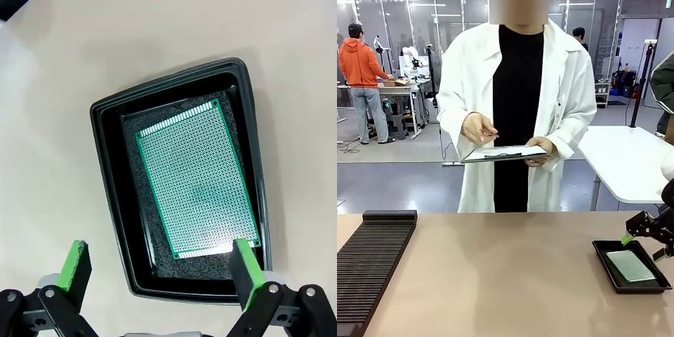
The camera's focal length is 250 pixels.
Q: From the PCB near [196, 177], how far is the shallow black rectangular tray near [110, 182]?
A: 7.8 centimetres.
Q: How far back from the lens is the shallow black rectangular tray near [110, 182]?
A: 22.3 centimetres.
Q: Please estimate how far pixel [155, 119] lies from pixel [275, 227].
A: 13.8 centimetres.
Q: From this vantage point, how far off is pixel [281, 73]?
A: 17.9 centimetres.
Q: Between pixel [30, 130] and pixel [281, 73], how far is it?
A: 31.0 centimetres.
Q: Could you estimate how far the PCB near [196, 177] is from the camera?
A: 20.2 centimetres.
Q: How far is pixel [224, 150] from pixel [41, 229]?
A: 28.7 centimetres.
Q: Where along the depth axis is pixel [203, 241], counting from the camera?
A: 20.7 centimetres.
